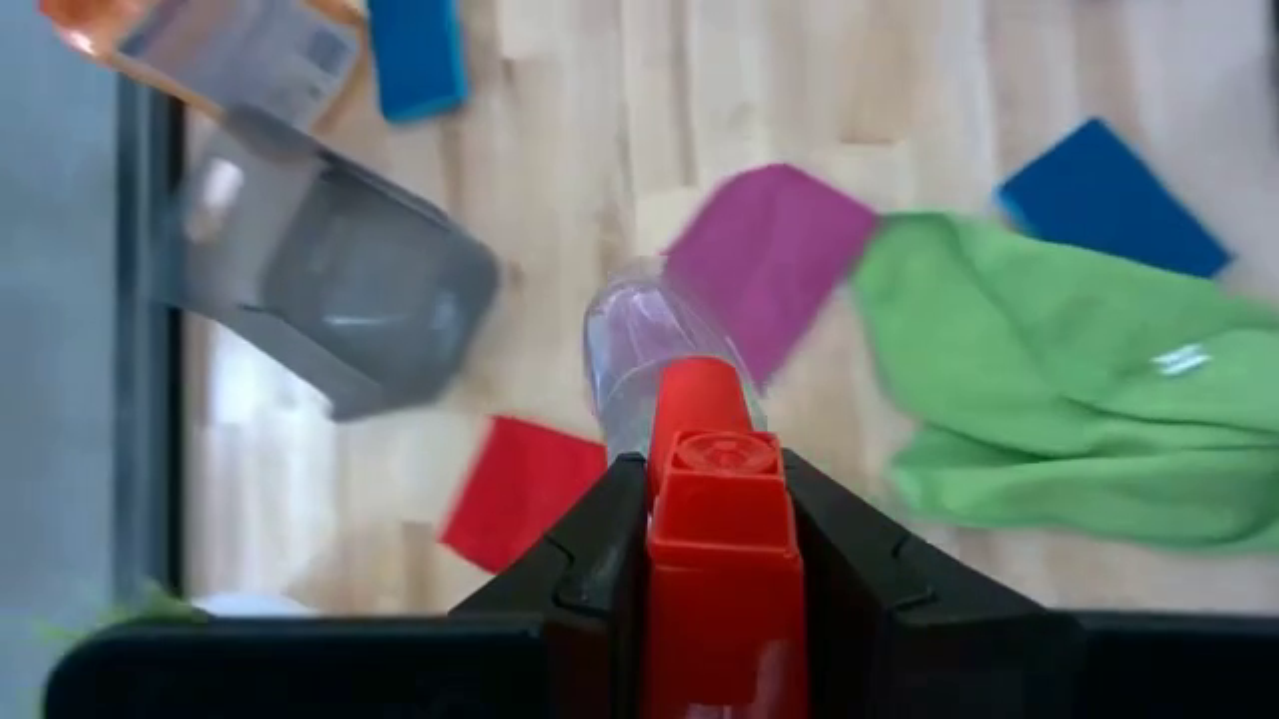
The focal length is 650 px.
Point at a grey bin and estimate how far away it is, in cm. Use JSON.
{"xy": [316, 258], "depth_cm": 47.3}
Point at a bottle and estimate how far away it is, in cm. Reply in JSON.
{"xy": [268, 56], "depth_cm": 41.6}
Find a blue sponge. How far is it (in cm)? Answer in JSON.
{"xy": [410, 50], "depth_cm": 45.5}
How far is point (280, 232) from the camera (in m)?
0.478
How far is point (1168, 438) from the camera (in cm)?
31.3
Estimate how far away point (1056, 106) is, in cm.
36.9
